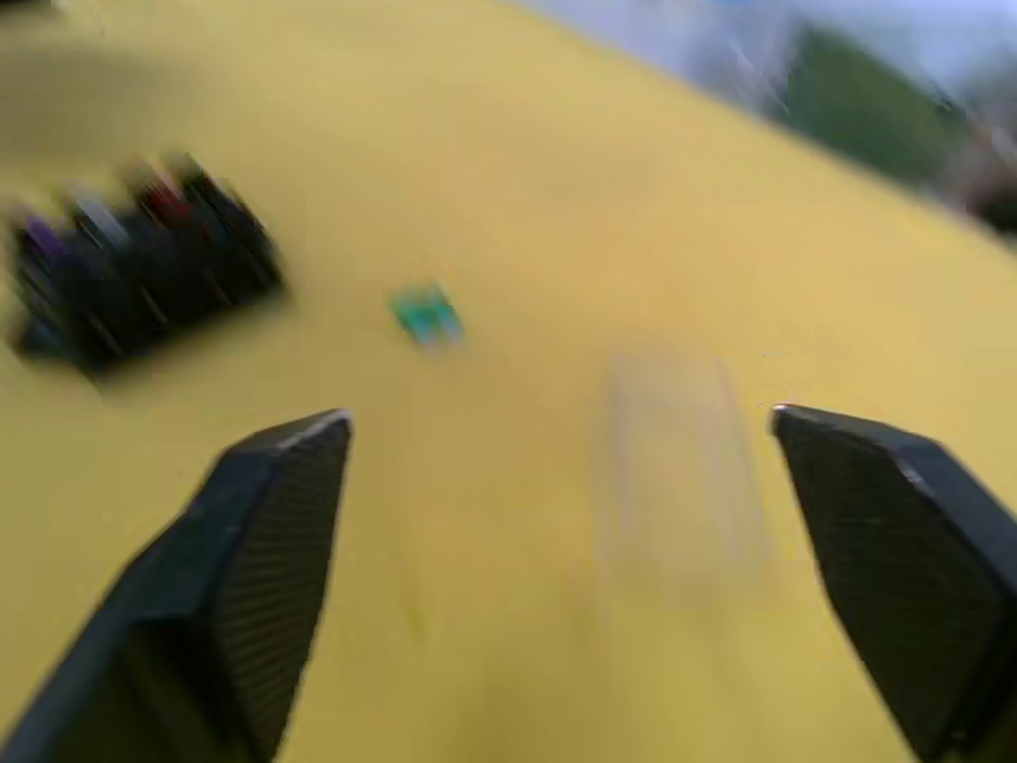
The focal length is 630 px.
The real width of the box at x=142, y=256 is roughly 4.5 cm.
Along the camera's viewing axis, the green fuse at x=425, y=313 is 21.0 cm out.
